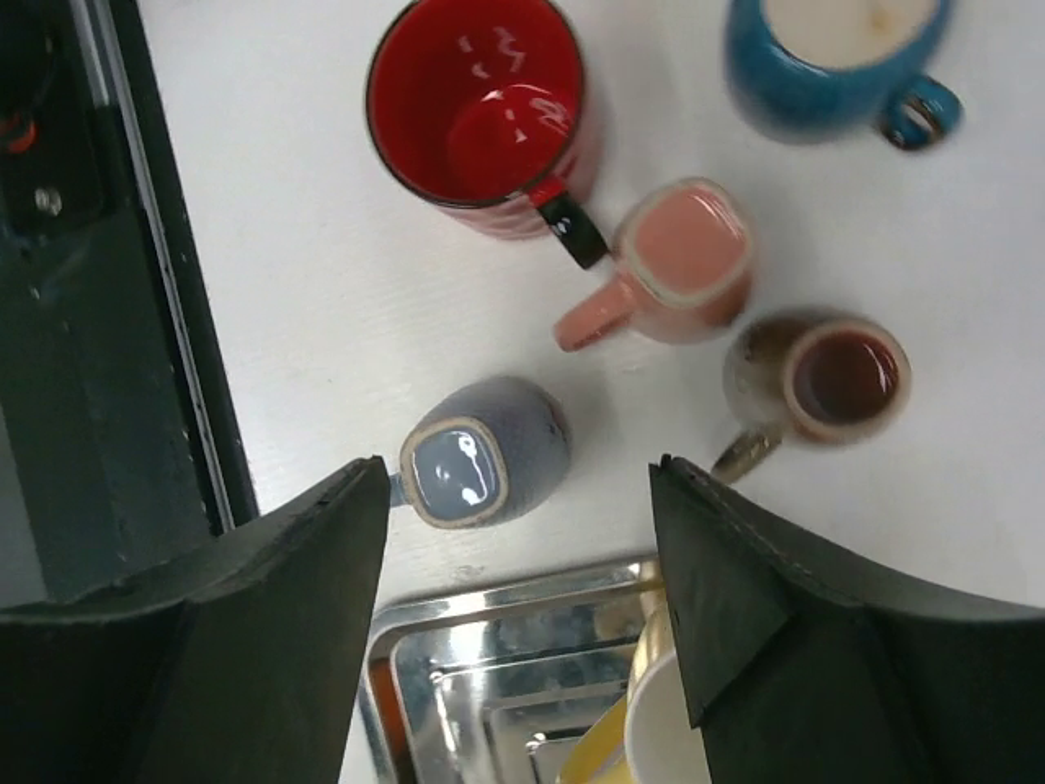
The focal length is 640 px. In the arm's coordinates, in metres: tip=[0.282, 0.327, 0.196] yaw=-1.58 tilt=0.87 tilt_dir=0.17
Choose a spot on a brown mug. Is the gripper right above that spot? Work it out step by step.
Brown mug: at (813, 374)
Going straight down, the gripper lands at: (594, 423)
Error right in the picture ≈ 0.085 m
Error up in the picture ≈ 0.025 m
Picture right, in the arm's axes = (cos(yaw), sin(yaw)) = (cos(-1.58), sin(-1.58)) = (-0.009, -1.000)
Picture up, in the arm's axes = (-sin(yaw), cos(yaw)) = (1.000, -0.009)
Move = error right * picture right + error up * picture up = 0.085 * (-0.009, -1.000) + 0.025 * (1.000, -0.009) = (0.024, -0.085) m
New position = tip + move = (0.282, 0.327) + (0.024, -0.085) = (0.306, 0.242) m
Distance to move = sqrt(0.024^2 + (-0.085)^2) = 0.088 m
Lined up (within 0.02 m)? 0.088 >= 0.02, so no
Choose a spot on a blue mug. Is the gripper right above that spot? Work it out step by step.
Blue mug: at (484, 458)
Going straight down, the gripper lands at: (594, 423)
Error right in the picture ≈ -0.034 m
Error up in the picture ≈ -0.007 m
Picture right, in the arm's axes = (cos(yaw), sin(yaw)) = (cos(-1.58), sin(-1.58)) = (-0.009, -1.000)
Picture up, in the arm's axes = (-sin(yaw), cos(yaw)) = (1.000, -0.009)
Move = error right * picture right + error up * picture up = -0.034 * (-0.009, -1.000) + (-0.007) * (1.000, -0.009) = (-0.007, 0.034) m
New position = tip + move = (0.282, 0.327) + (-0.007, 0.034) = (0.275, 0.361) m
Distance to move = sqrt((-0.007)^2 + 0.034^2) = 0.035 m
Lined up (within 0.02 m)? 0.035 >= 0.02, so no
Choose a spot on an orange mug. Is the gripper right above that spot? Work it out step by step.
Orange mug: at (683, 245)
Going straight down, the gripper lands at: (594, 423)
Error right in the picture ≈ 0.040 m
Error up in the picture ≈ 0.070 m
Picture right, in the arm's axes = (cos(yaw), sin(yaw)) = (cos(-1.58), sin(-1.58)) = (-0.009, -1.000)
Picture up, in the arm's axes = (-sin(yaw), cos(yaw)) = (1.000, -0.009)
Move = error right * picture right + error up * picture up = 0.040 * (-0.009, -1.000) + 0.070 * (1.000, -0.009) = (0.070, -0.041) m
New position = tip + move = (0.282, 0.327) + (0.070, -0.041) = (0.352, 0.286) m
Distance to move = sqrt(0.070^2 + (-0.041)^2) = 0.081 m
Lined up (within 0.02 m)? 0.081 >= 0.02, so no
